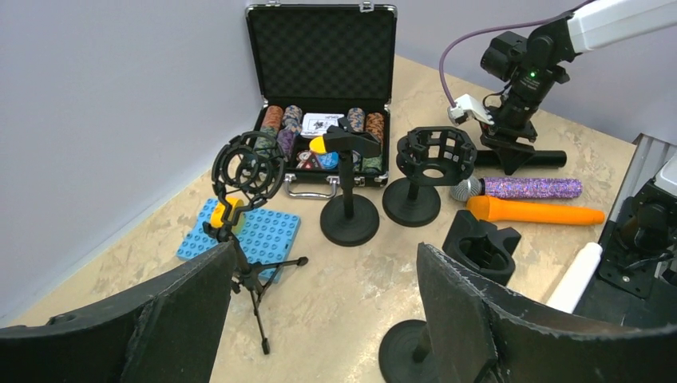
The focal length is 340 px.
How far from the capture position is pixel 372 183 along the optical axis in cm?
67.2

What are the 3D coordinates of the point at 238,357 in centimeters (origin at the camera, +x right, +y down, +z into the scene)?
(-15.9, 24.4, 51.2)

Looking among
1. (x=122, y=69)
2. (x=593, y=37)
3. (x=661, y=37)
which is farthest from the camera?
(x=661, y=37)

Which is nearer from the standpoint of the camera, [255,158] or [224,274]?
[224,274]

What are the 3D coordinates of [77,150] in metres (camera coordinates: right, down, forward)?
(-0.434, -0.072, 0.552)

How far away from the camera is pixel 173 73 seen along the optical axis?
620 mm

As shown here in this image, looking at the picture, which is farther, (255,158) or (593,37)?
(593,37)

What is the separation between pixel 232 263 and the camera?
0.471 feet

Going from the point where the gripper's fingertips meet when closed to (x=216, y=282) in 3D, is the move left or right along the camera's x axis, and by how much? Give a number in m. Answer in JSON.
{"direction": "left", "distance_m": 0.038}

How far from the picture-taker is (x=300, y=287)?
573 mm

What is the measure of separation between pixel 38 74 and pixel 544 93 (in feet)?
2.479

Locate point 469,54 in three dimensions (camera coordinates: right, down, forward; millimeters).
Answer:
(317, -352, 859)

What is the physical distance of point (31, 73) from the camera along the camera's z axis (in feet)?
1.527

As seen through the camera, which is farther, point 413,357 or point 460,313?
point 413,357

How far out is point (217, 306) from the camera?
0.407 feet

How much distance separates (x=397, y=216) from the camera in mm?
632

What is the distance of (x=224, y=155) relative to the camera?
1.374ft

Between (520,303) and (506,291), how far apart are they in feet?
0.035

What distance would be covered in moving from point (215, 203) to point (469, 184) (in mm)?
481

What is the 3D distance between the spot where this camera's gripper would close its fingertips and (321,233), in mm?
489

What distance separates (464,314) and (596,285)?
1.962 ft

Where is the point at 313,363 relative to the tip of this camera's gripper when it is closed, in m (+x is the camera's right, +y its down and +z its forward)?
(-0.037, 0.225, 0.354)

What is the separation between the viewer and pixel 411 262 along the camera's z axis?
59.0 centimetres

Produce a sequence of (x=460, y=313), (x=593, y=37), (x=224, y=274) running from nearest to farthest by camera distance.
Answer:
(x=460, y=313) → (x=224, y=274) → (x=593, y=37)

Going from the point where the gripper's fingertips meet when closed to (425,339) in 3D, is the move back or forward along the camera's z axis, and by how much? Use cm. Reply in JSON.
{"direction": "forward", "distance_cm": 30.9}

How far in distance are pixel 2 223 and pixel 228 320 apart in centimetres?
37.2

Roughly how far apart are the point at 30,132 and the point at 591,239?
915mm
